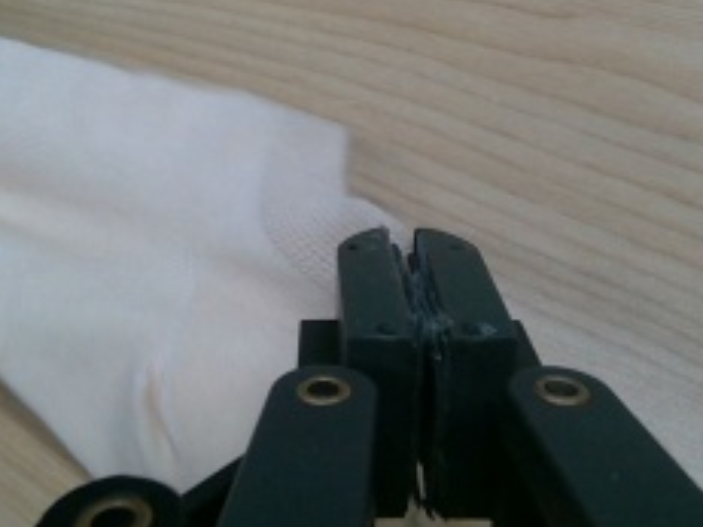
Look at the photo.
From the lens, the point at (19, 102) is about 17.2 cm away.
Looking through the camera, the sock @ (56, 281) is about 15.0 cm away.
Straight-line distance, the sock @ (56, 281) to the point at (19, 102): 5.5 cm.
